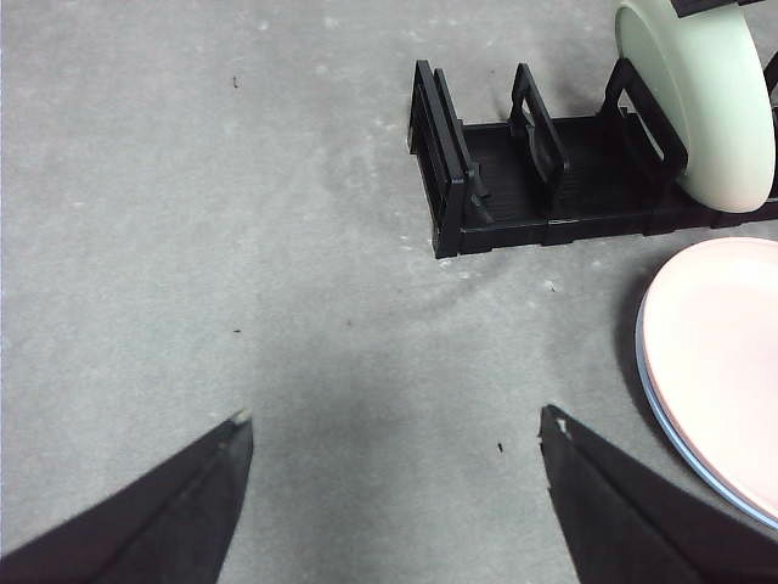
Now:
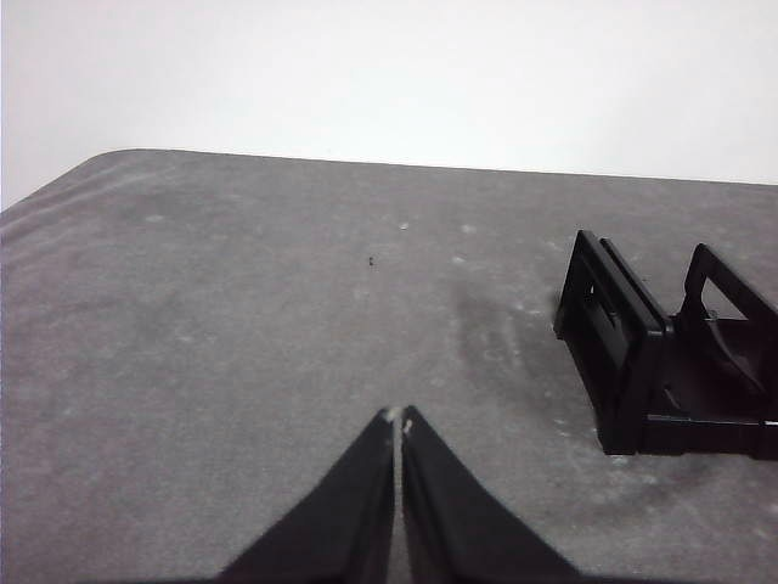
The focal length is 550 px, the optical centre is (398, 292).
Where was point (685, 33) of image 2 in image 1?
out of view
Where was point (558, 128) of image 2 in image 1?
hidden
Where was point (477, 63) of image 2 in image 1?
out of view
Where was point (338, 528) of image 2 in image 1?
on the gripper
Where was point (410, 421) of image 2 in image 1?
on the gripper
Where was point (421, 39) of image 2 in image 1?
out of view
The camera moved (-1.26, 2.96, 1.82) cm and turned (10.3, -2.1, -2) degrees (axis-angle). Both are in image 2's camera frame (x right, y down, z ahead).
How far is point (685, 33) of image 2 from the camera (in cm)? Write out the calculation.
Same point in image 1: out of view, so can't triangulate
Estimated depth ≈ 64.8 cm
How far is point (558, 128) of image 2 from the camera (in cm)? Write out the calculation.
Same point in image 1: hidden, so can't triangulate
Estimated depth ≈ 69.8 cm
